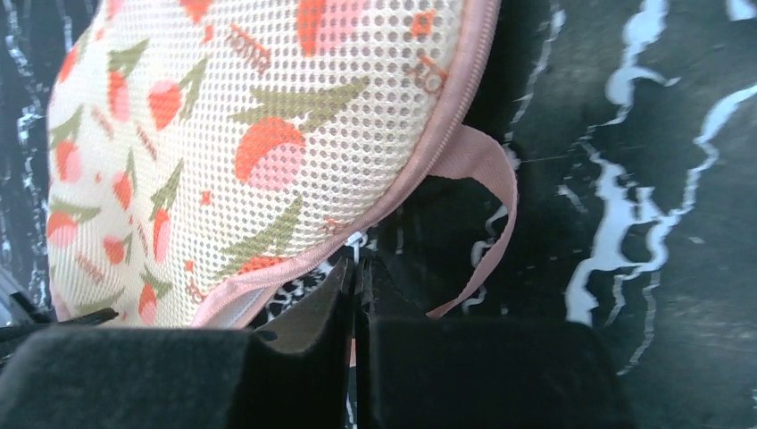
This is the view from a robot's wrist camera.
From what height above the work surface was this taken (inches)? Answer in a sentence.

The camera is 5.5 inches above the work surface.

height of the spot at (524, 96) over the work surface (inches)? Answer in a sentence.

The spot at (524, 96) is 0.0 inches above the work surface.

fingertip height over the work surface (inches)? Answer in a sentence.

To bring its tips level with the work surface, the hand must descend 0.9 inches.

